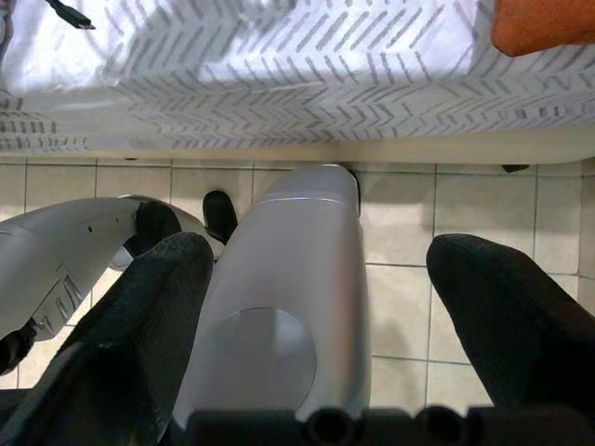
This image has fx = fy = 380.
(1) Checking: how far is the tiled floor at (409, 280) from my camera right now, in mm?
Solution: 739 millimeters
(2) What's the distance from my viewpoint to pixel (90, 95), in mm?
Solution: 390 millimeters
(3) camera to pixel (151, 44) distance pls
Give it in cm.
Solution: 35.5 centimeters
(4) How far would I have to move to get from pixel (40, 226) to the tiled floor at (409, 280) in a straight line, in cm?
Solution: 62.0 centimeters
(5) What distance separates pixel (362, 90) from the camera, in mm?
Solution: 354 millimeters
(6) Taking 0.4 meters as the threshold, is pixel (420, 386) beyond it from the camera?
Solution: yes
